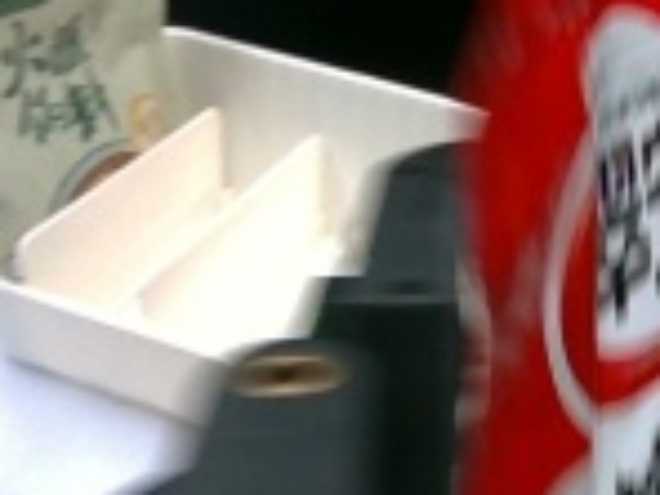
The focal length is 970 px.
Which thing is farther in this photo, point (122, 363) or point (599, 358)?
point (122, 363)

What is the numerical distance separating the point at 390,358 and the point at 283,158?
368 mm

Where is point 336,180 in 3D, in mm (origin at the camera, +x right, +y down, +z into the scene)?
(5, -30, 443)

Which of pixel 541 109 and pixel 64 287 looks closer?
pixel 541 109

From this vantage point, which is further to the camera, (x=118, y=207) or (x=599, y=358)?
(x=118, y=207)

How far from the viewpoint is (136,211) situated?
42.0 centimetres

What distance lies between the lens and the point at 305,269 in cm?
45.3

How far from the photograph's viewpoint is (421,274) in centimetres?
9.2

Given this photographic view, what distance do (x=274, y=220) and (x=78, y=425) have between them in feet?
0.363

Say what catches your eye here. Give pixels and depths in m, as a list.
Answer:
- bag [586,323]: 0.120 m

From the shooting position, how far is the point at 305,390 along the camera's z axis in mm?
81

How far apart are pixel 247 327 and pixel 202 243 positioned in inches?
2.36

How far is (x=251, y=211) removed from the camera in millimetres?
399

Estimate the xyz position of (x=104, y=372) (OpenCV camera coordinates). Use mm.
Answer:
(-80, 46, 377)

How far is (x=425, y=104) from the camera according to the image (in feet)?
1.328

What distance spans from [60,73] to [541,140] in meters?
0.325

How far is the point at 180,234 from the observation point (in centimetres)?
45.1

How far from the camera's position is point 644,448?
0.126 metres
